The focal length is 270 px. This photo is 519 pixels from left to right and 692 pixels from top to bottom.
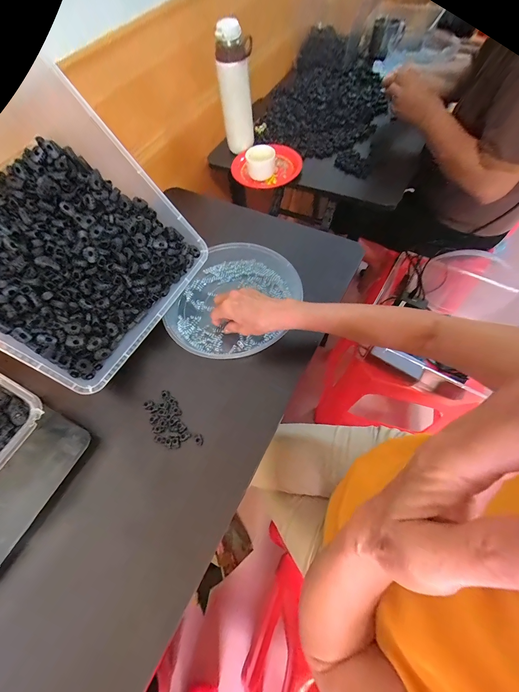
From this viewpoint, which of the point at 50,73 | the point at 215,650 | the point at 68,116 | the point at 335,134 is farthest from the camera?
the point at 215,650

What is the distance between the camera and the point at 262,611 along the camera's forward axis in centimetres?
87.1

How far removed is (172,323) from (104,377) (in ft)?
0.465

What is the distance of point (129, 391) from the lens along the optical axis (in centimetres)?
47.5

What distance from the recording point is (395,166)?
27.53 inches

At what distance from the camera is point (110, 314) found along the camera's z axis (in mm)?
417

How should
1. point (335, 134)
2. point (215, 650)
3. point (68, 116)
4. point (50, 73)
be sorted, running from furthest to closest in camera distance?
1. point (215, 650)
2. point (335, 134)
3. point (68, 116)
4. point (50, 73)

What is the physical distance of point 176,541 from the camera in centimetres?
42.8

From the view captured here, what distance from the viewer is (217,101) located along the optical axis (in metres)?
0.621

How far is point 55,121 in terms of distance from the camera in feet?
1.226

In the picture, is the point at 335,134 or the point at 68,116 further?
the point at 335,134

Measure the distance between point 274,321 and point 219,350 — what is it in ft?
0.379

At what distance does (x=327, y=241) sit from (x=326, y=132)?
14.31 inches

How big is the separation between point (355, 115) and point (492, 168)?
1.188ft

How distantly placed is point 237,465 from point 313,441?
0.149 metres

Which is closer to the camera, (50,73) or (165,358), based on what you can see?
(50,73)

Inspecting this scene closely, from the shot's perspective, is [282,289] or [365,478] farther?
[282,289]

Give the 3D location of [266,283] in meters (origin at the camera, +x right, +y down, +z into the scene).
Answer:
(0.012, -0.116, 0.505)

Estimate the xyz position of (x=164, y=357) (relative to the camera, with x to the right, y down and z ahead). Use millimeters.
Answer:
(-173, 22, 495)

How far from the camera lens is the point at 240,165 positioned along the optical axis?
651mm

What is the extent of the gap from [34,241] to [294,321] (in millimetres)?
387

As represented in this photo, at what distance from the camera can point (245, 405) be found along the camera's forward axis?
527mm

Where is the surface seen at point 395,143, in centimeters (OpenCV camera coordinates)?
(32.3, -48.2, 64.6)
